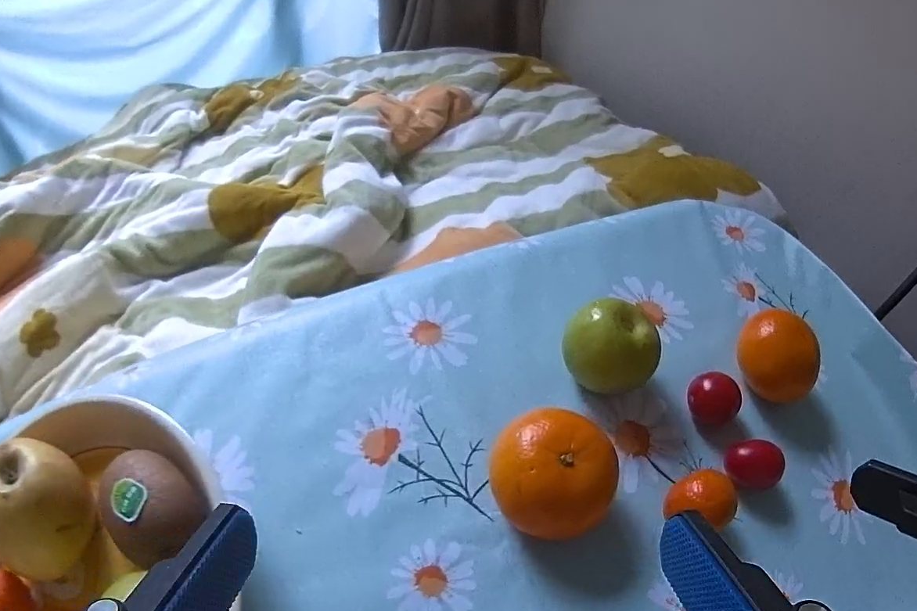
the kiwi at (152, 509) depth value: 17.0 cm
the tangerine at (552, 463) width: 5.5 cm
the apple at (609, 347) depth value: 22.8 cm
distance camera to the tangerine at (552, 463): 19.0 cm
